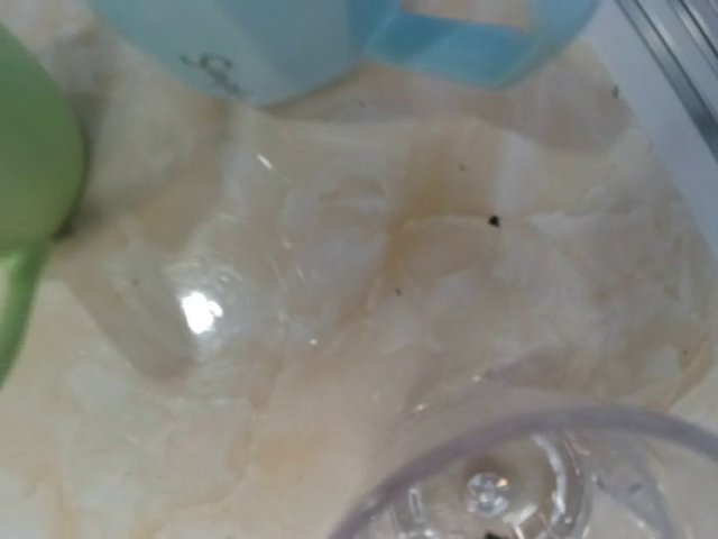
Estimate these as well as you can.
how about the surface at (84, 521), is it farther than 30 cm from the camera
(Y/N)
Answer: N.
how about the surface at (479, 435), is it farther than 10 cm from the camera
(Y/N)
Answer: Y.
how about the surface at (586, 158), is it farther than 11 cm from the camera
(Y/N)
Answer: Y.
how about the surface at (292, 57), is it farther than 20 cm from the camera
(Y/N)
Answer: N.
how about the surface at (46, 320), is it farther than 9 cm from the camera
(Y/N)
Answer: Y.
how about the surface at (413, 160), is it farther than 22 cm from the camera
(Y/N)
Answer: N.
